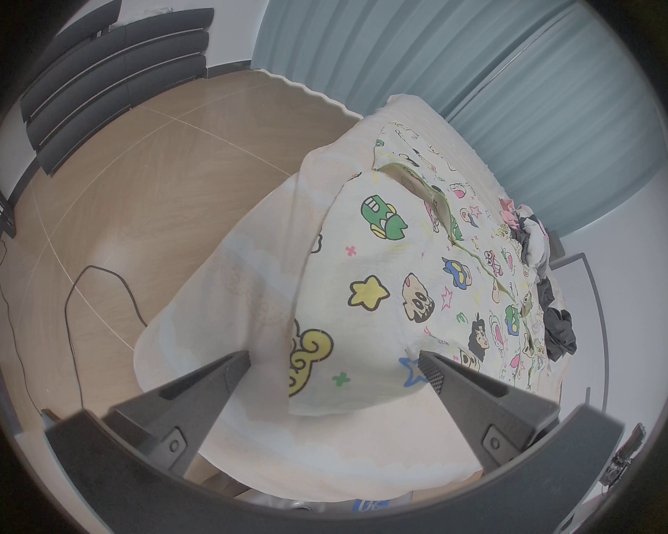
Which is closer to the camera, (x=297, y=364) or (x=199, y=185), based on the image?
(x=297, y=364)

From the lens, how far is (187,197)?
48.5 cm

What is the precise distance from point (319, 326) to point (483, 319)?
0.211 meters

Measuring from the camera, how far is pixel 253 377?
0.080m

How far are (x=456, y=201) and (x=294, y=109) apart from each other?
1190 millimetres

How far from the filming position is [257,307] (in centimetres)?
9.6

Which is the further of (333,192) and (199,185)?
(199,185)

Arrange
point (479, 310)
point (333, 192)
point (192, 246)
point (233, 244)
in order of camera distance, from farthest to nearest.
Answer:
point (192, 246) > point (479, 310) > point (333, 192) > point (233, 244)

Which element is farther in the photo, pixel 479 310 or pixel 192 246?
pixel 192 246

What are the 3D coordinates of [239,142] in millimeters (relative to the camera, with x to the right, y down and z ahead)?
(-419, -558, 648)

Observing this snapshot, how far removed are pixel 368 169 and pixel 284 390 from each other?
21.6 cm

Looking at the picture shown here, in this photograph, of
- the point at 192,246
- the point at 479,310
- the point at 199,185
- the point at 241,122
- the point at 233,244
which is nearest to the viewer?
the point at 233,244

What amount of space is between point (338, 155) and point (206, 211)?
0.521 meters

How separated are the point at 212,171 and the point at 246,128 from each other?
35.1 cm

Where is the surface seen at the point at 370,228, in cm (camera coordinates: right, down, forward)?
(2.9, -3.0, 14.0)

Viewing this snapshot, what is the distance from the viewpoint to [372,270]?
0.116 metres

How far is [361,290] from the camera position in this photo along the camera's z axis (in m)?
0.106

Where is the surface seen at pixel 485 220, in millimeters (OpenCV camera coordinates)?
(327, -100, 307)

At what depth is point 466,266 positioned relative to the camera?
0.198 meters

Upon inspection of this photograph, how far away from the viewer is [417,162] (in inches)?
9.20

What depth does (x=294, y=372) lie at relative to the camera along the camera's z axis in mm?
84

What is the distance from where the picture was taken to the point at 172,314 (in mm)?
85

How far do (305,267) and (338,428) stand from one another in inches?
3.93
